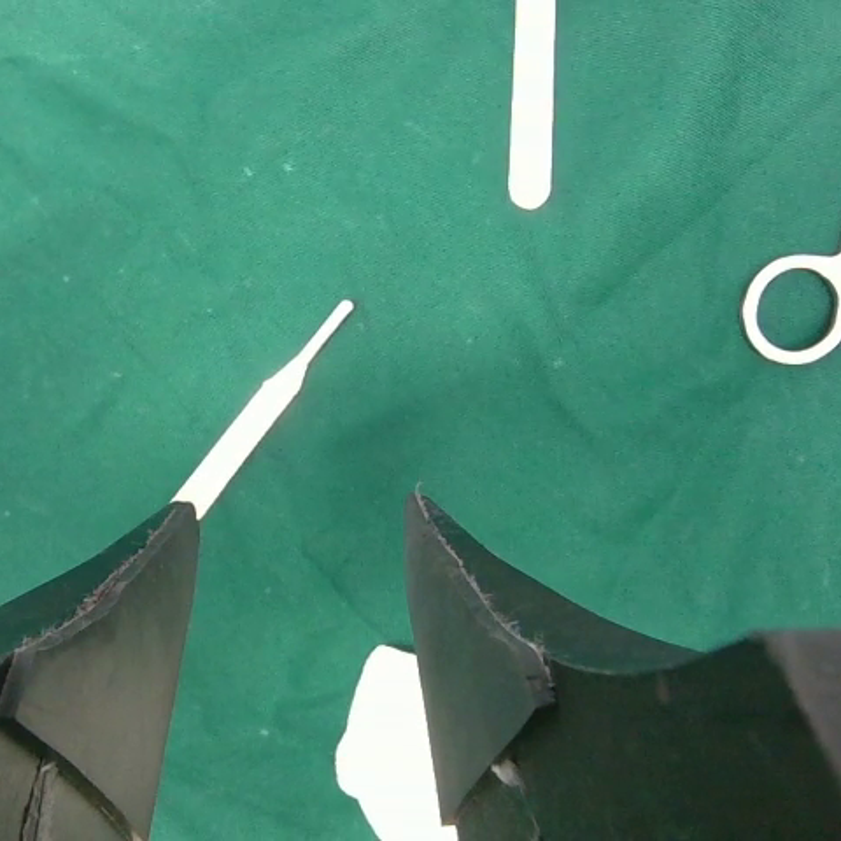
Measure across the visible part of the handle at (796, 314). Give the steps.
True size ≈ 2.9 cm
Opposite edges: (779, 258), (812, 362)
Apparent size = sqrt((812 - 779)^2 + (362 - 258)^2) = 109 px
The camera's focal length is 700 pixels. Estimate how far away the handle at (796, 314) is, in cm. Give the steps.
Distance = focal length * true size / apparent size = 700 * 2.9 / 109 = 18.6 cm
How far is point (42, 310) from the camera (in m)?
0.214
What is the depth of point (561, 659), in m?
0.062
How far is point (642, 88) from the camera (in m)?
0.183
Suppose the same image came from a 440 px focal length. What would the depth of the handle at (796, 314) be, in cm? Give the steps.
Distance = focal length * true size / apparent size = 440 * 2.9 / 109 = 11.7 cm
